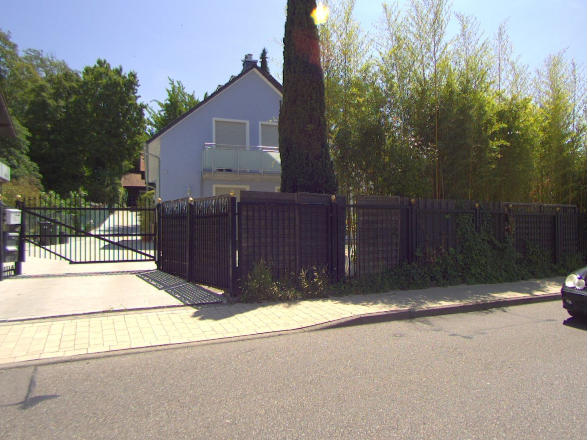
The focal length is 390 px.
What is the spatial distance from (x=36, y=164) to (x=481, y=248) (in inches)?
1881

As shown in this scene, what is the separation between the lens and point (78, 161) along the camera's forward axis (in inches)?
1813

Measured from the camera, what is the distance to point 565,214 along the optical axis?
1227cm

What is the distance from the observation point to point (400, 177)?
9233 mm

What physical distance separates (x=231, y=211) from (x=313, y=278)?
2112 millimetres

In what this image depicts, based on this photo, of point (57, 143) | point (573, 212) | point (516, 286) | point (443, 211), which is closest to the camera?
point (516, 286)

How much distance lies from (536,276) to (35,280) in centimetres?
1204

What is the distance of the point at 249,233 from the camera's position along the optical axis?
7397mm

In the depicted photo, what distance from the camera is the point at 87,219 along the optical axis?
29263 millimetres

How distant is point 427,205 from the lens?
9.60m

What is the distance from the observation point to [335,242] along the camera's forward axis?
8.09 metres

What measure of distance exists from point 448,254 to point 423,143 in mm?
2666

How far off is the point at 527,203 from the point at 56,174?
4841 centimetres

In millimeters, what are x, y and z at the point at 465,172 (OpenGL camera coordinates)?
(4402, 1179, -10254)

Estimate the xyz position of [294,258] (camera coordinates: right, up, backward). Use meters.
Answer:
(0.01, -0.73, -7.79)

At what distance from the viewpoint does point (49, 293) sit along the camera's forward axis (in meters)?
7.00

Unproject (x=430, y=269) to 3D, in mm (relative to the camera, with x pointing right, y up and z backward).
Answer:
(3236, -1122, -9399)

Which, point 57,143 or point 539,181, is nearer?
point 539,181

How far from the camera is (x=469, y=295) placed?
767 cm

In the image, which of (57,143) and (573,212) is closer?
(573,212)

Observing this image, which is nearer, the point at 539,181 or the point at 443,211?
the point at 443,211

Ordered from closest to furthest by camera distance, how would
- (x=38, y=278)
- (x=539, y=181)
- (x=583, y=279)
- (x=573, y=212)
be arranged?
(x=583, y=279) < (x=38, y=278) < (x=539, y=181) < (x=573, y=212)

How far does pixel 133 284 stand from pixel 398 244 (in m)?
5.90
